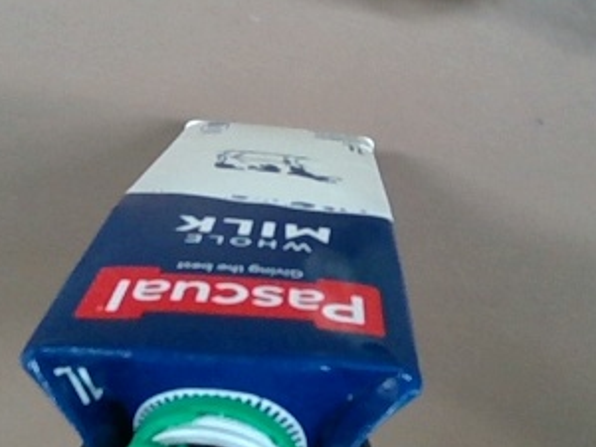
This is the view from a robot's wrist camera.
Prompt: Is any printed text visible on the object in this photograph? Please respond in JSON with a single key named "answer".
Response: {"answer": "yes"}

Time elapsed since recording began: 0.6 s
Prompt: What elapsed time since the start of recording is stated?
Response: 0.6 seconds

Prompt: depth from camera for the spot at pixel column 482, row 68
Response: The spot at pixel column 482, row 68 has a depth from the camera of 33.6 centimeters.

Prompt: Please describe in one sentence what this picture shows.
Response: The picture shows a blue and white carton of Pascual whole milk with a green cap, appearing upside down against a plain brownish surface.

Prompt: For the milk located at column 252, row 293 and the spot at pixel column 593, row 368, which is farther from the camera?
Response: Given the milk located at column 252, row 293 and the spot at pixel column 593, row 368, the farther one from the lens is the spot at pixel column 593, row 368.

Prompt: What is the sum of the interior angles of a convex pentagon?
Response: The interior angles of a convex pentagon sum to 540 degrees.

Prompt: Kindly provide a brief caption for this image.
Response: A carton of Pascual whole milk on a plain surface.

